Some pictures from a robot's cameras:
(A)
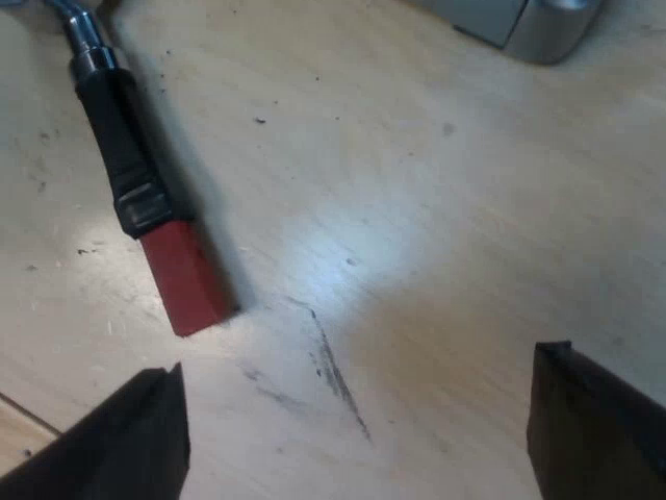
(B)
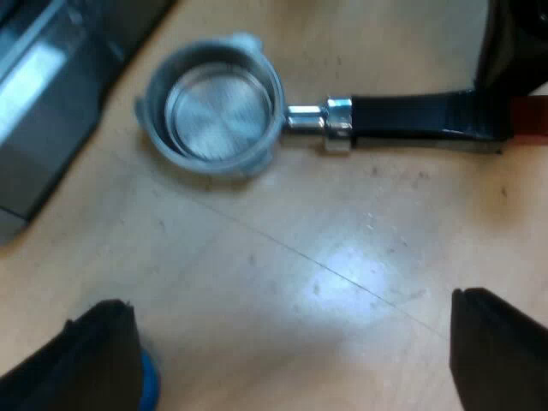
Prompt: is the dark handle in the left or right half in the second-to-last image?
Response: Left

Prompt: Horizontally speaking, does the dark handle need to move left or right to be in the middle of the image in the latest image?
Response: Left

